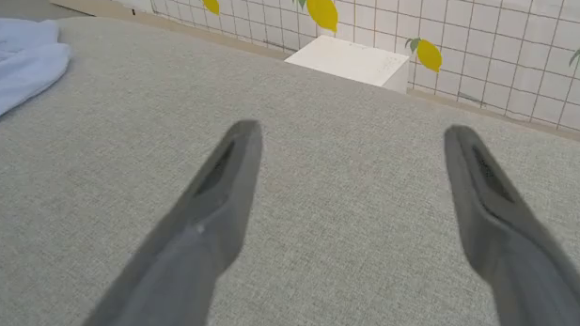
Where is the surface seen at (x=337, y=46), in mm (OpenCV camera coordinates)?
(103, -256, 991)

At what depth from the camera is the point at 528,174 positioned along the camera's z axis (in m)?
0.323

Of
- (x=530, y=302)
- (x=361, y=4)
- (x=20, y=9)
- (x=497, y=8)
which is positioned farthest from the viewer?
(x=20, y=9)

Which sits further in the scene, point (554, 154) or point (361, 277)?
point (554, 154)

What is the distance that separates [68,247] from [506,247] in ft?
0.918

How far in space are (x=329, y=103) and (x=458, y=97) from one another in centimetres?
59.8

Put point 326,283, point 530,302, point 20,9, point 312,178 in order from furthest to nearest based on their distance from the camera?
1. point 20,9
2. point 312,178
3. point 326,283
4. point 530,302

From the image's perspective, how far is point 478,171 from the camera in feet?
0.291

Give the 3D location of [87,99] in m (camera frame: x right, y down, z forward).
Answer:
(-0.183, -0.059, 0.433)

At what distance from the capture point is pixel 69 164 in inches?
14.09

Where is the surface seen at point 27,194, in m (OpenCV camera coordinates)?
(-0.178, 0.020, 0.337)

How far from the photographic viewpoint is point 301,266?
273 millimetres

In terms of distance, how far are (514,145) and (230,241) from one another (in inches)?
12.74

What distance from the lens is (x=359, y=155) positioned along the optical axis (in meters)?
0.346

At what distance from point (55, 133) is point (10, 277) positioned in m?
0.141

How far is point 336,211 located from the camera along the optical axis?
30.1 cm

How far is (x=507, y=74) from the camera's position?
0.837 m

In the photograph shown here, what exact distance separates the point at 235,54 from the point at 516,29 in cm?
55.1

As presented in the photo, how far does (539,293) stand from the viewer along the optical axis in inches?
2.61

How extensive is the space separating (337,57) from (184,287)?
914mm

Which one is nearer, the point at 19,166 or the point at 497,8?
the point at 19,166

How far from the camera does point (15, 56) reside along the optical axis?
1.482 ft

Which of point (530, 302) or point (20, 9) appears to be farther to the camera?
point (20, 9)
